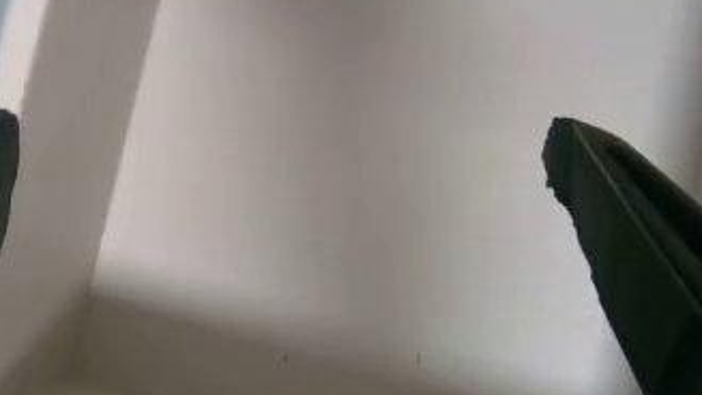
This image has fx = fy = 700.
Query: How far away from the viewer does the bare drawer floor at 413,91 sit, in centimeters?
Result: About 41.9 centimeters
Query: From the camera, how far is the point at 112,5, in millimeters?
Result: About 369 millimeters
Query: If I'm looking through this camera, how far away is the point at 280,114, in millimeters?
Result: About 425 millimeters
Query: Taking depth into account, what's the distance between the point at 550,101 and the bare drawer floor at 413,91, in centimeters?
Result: About 7.5 centimeters
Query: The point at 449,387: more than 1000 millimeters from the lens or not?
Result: No
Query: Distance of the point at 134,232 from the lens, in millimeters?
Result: About 423 millimeters
